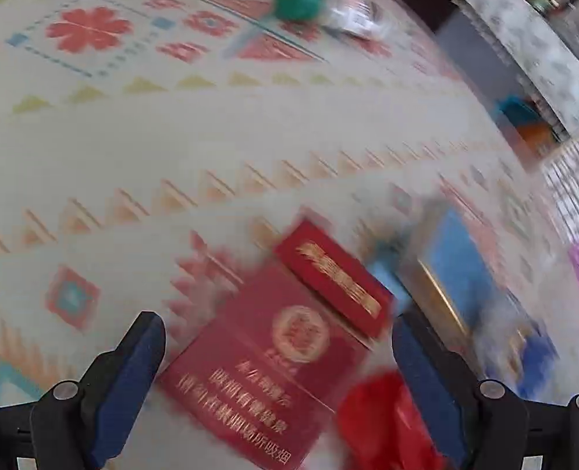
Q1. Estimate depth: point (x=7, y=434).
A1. 2.1 inches

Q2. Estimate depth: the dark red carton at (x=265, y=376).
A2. 5.0 inches

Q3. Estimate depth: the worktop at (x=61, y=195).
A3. 5.0 inches

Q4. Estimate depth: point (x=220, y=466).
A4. 4.4 inches

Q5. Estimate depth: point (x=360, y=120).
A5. 9.2 inches

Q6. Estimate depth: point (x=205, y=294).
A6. 5.5 inches

